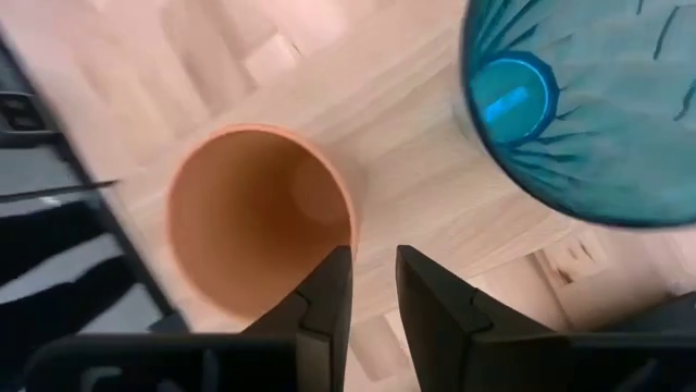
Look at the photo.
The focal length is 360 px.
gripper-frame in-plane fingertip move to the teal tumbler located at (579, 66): right: 5 inches / up: 2 inches
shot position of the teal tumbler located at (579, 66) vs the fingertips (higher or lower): higher
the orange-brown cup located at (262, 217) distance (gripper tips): 5 inches
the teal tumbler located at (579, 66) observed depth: 9 inches
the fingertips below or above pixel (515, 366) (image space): above
